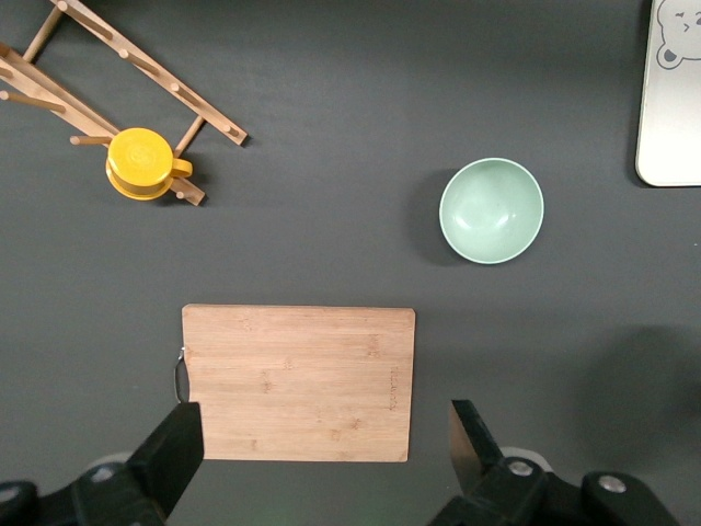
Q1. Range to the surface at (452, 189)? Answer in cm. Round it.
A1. 56 cm

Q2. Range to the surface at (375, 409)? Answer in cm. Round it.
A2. 63 cm

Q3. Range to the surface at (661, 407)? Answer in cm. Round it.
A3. 65 cm

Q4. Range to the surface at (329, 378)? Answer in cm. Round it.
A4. 62 cm

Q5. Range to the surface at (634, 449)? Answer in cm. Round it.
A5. 66 cm

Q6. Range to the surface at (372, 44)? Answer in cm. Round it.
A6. 55 cm

